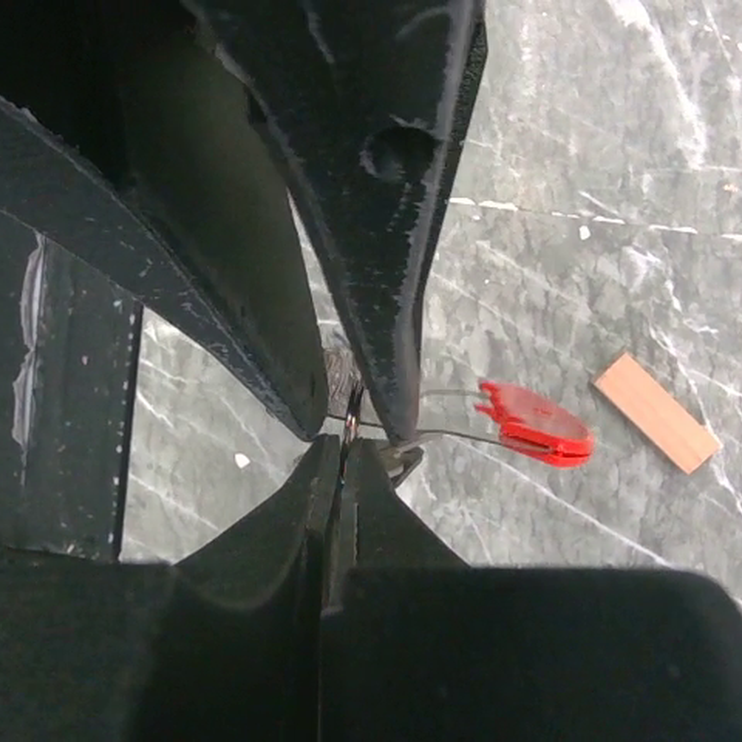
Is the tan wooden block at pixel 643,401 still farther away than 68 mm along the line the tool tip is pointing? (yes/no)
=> Yes.
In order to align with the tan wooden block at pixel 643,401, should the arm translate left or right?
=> Right.
